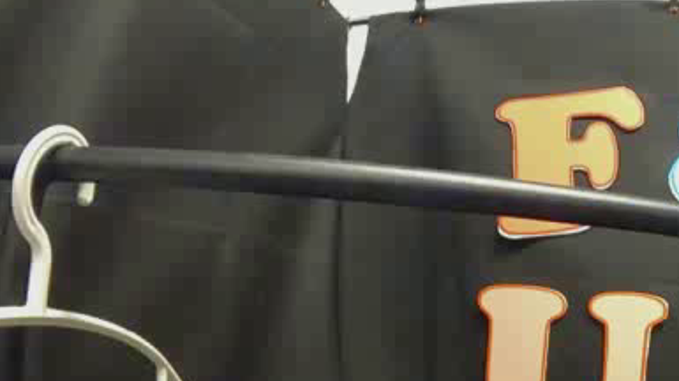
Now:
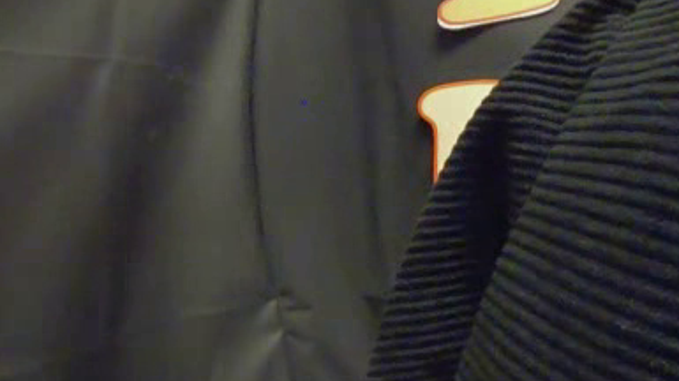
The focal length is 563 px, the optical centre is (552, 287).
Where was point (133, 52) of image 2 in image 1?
[247, 225]
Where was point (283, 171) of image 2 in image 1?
[359, 331]
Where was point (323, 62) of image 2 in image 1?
[398, 243]
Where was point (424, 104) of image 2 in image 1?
[482, 299]
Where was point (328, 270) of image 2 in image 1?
out of view
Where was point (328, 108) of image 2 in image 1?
[402, 284]
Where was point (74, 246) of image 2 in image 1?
out of view
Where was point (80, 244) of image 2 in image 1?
out of view
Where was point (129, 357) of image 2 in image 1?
out of view
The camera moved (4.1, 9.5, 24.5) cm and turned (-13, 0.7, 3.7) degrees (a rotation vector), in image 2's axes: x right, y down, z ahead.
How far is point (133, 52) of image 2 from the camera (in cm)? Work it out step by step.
Same point in image 1: (247, 225)
Lens distortion: too large to triangulate
Depth ≈ 55.1 cm
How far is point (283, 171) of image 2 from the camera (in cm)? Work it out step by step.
Same point in image 1: (359, 331)
Lens distortion: too large to triangulate
Depth ≈ 83.6 cm
